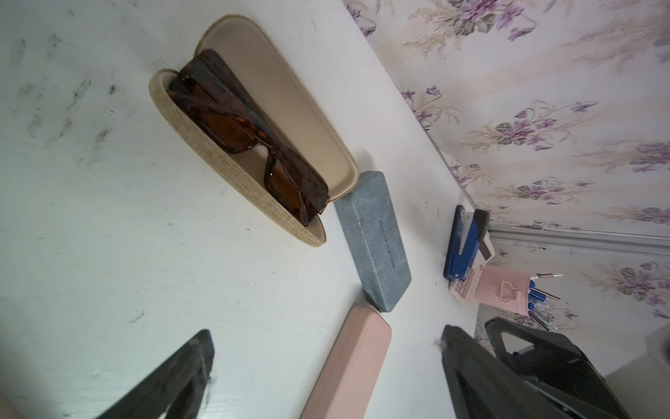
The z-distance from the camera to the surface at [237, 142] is 6.9 in.
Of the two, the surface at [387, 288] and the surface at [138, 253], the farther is the surface at [387, 288].
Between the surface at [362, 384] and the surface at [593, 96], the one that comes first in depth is the surface at [362, 384].
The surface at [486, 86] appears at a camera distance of 13.7 in.
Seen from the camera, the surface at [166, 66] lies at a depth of 6.6 in.
